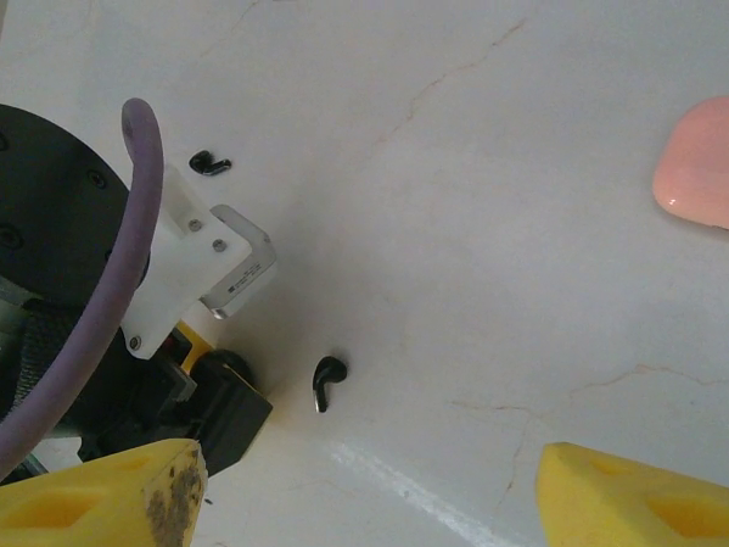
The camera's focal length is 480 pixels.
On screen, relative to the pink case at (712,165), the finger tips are lower.
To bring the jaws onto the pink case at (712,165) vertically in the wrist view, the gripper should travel 4 cm up.
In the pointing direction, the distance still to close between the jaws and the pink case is 10 cm.
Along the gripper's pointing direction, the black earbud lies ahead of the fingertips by 14 cm.
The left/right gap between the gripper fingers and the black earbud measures 2 cm left.
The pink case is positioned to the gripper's right.
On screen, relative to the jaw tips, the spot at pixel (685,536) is lower.
